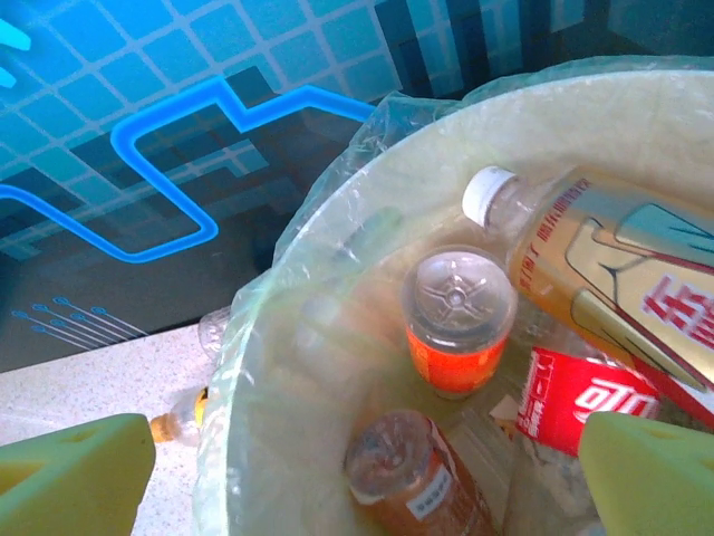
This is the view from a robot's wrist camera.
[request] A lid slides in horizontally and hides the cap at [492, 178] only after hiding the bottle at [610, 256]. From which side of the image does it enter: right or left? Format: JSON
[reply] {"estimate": "right"}
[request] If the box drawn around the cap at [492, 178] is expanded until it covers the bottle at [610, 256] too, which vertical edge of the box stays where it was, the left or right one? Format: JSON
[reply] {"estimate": "left"}
